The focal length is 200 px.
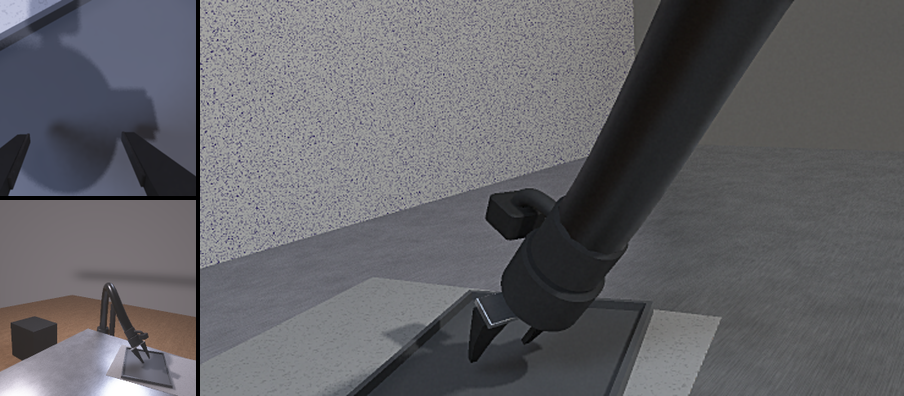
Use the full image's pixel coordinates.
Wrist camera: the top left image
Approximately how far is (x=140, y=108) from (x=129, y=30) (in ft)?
0.203

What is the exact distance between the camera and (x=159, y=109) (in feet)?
0.435

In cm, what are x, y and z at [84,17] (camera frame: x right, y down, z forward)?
(-1.1, -6.4, 15.9)

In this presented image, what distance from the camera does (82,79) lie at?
139mm

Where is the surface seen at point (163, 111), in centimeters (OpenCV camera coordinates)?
(4.0, 0.9, 13.2)

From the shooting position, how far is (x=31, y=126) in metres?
0.126

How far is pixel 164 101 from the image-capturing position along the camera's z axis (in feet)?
0.442

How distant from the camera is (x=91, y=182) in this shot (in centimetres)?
11.5

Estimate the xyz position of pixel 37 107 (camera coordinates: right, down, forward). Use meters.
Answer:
(-0.040, 0.006, 0.131)

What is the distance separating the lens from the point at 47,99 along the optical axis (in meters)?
0.133

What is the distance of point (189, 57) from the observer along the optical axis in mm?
147

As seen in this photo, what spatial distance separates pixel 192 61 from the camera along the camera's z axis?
0.146 meters

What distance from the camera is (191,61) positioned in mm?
146

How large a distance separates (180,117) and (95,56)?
0.226 ft
